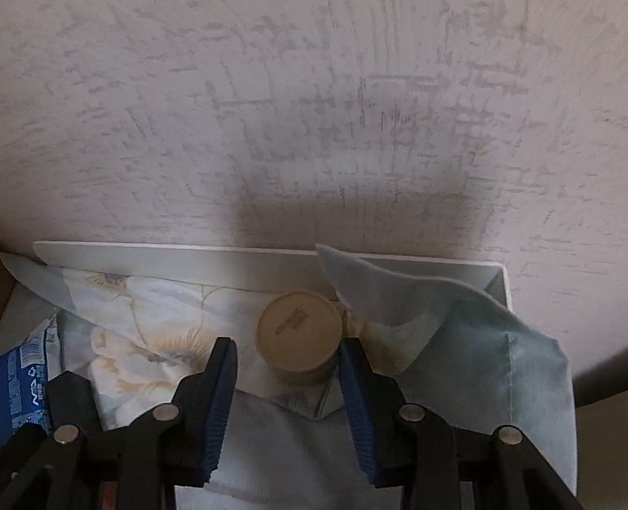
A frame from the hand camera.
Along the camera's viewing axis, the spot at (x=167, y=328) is 14.6 cm out.
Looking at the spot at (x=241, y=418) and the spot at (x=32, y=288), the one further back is the spot at (x=32, y=288).
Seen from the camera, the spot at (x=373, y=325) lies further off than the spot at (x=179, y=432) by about 5.3 cm.
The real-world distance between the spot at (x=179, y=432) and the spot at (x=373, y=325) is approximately 7.5 cm.
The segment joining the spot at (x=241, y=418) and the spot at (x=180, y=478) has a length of 7.0 cm.
